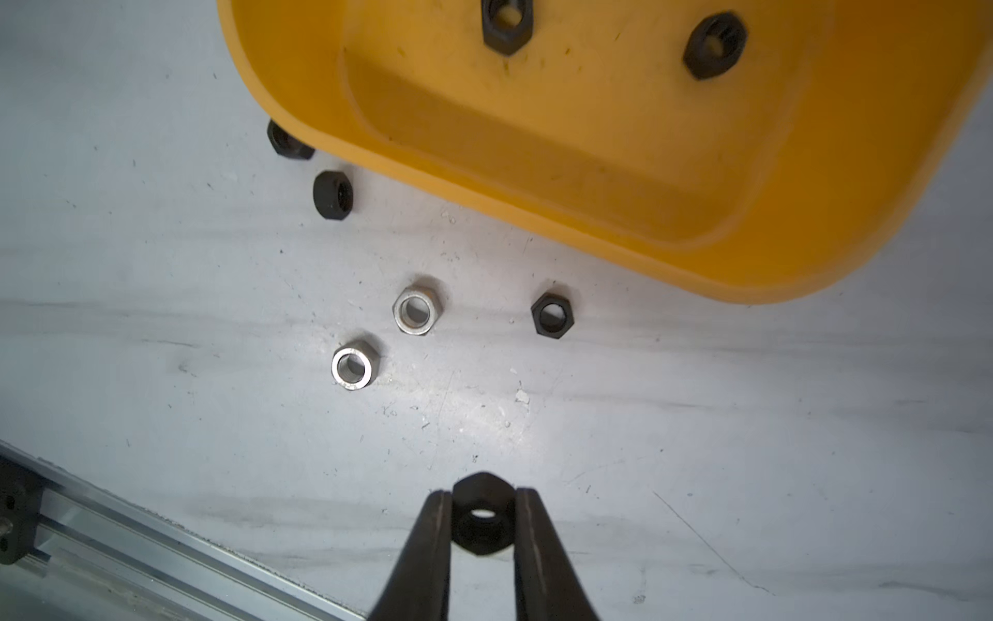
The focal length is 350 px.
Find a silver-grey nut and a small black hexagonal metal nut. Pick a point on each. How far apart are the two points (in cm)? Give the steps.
Silver-grey nut: at (415, 307), depth ≈ 19.6 cm
Small black hexagonal metal nut: at (553, 320), depth ≈ 19.1 cm
Offset across the image ≈ 7.7 cm
Depth offset = 19.6 - 19.1 = 0.5 cm
Distance = √(offset across the image² + depth offset²) = √(7.7² + 0.5²) = 7.7 cm
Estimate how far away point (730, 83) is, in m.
0.165
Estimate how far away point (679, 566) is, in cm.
21.3
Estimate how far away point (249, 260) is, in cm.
20.2
